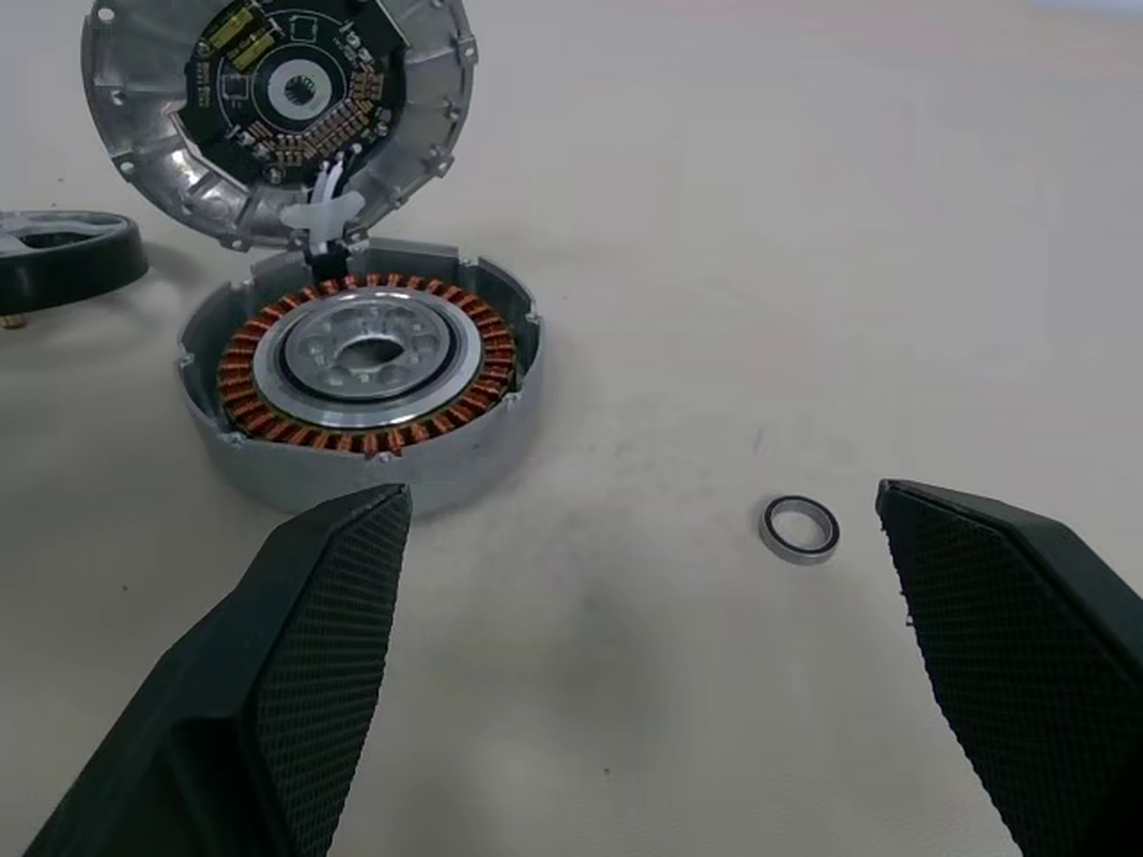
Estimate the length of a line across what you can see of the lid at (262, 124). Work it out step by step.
True span ≈ 8.8 cm
Edges: (97, 124), (461, 124)
Apparent span = 461 - 97 = 364 px
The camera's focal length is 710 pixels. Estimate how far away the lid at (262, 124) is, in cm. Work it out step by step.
Depth = focal length · true span / apparent span = 710 · 8.8 / 364 = 17.2 cm
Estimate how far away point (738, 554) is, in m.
0.165
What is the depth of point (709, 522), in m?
0.172
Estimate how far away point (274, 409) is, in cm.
16.8
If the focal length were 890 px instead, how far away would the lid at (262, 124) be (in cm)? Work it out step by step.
Depth = focal length · true span / apparent span = 890 · 8.8 / 364 = 21.5 cm
